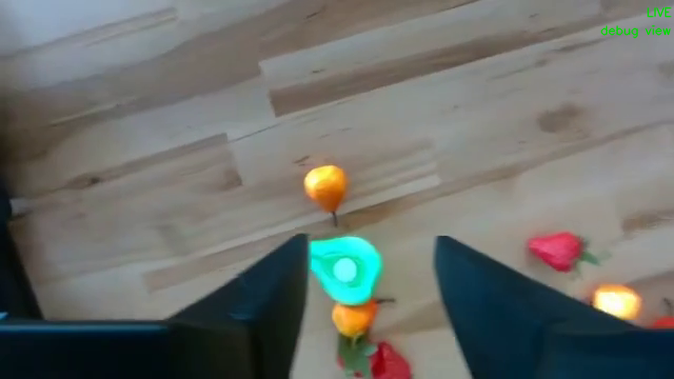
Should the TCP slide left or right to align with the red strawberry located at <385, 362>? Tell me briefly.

Confirmed: right.

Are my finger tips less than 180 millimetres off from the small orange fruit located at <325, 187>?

yes

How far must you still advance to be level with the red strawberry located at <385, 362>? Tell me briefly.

109 millimetres ahead.

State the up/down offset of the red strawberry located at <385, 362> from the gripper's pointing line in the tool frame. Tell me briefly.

Move 161 millimetres down.

